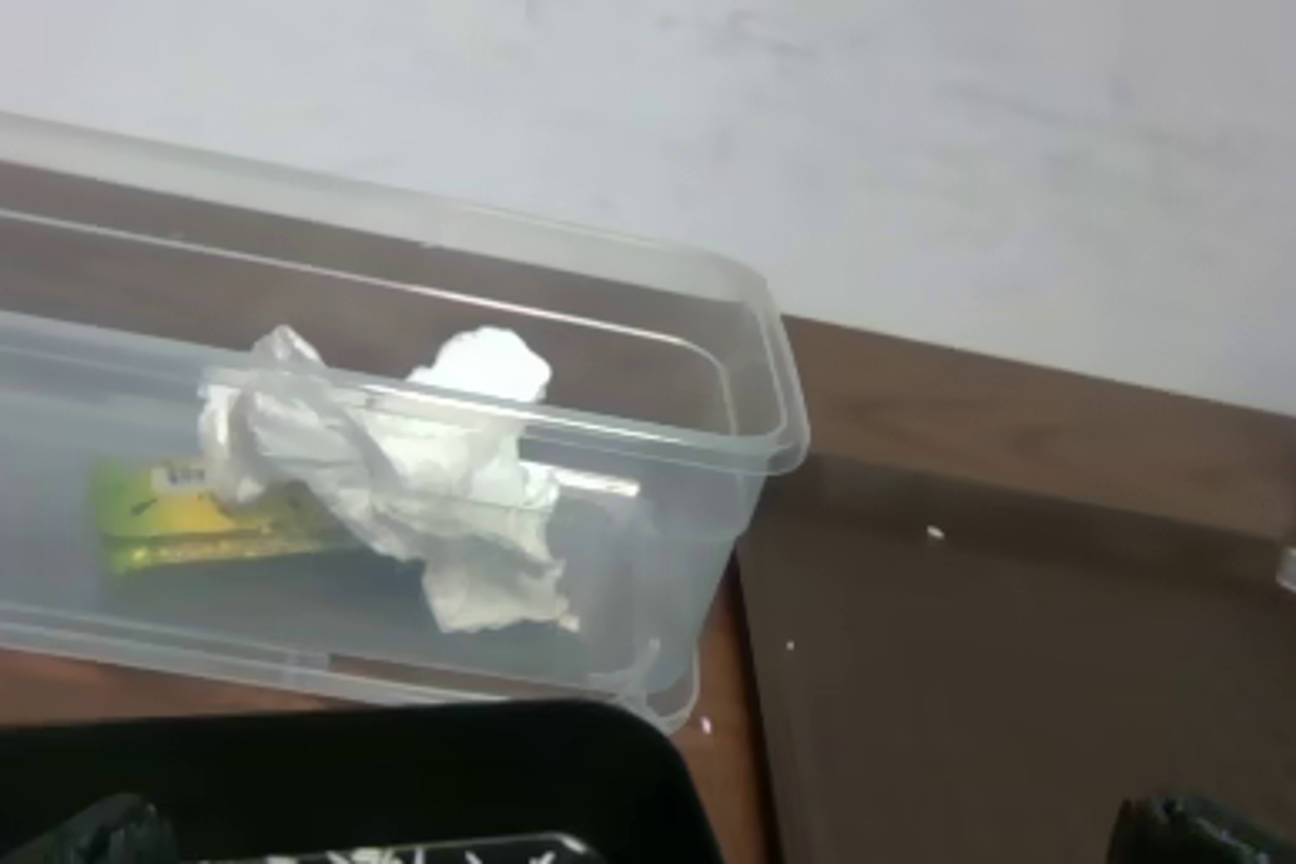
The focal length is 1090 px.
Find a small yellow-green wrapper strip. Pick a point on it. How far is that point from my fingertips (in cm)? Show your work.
Where the fingertips would meet: pixel (630, 850), depth ≈ 9.5 cm
Small yellow-green wrapper strip: pixel (202, 517), depth ≈ 29.0 cm
Forward = object depth - fingertip depth = 29.0 - 9.5 = 19.5 cm
Right of the fingertips ≈ -11.6 cm
Down from the fingertips ≈ -2.0 cm
Total distance = √(forward² + right² + down²) = √(19.5² + (-11.6)² + (-2.0)²) = 22.8 cm
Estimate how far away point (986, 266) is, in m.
0.606
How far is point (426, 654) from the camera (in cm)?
31.9
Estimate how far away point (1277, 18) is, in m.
0.540
